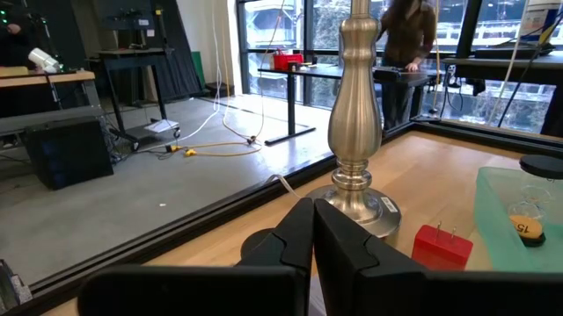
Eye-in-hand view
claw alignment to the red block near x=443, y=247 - 13.7 centimetres to the right and 11.0 centimetres down
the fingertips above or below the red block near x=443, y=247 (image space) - above
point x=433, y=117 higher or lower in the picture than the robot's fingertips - higher
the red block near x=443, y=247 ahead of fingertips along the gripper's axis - 12.2 centimetres
